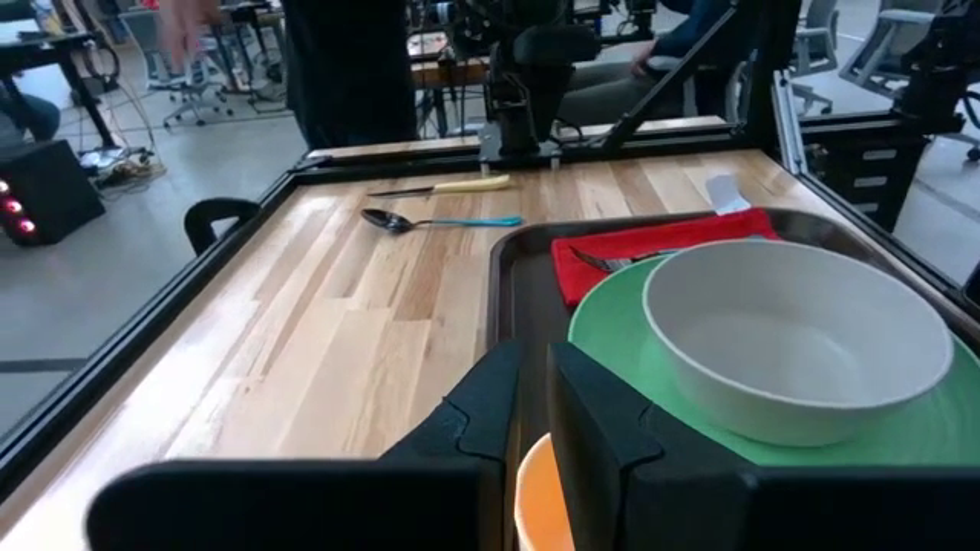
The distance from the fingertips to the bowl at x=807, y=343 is 34.4 centimetres.
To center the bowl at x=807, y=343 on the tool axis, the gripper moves 22.4 centimetres to the right and 11.5 centimetres down.
